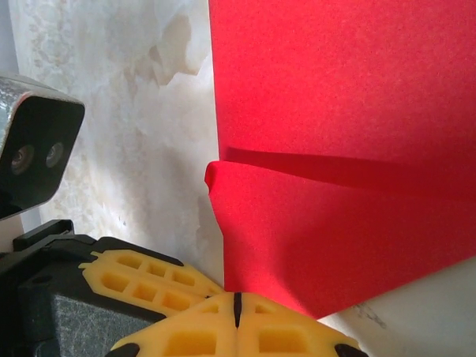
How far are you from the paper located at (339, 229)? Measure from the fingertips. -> about 3.8cm
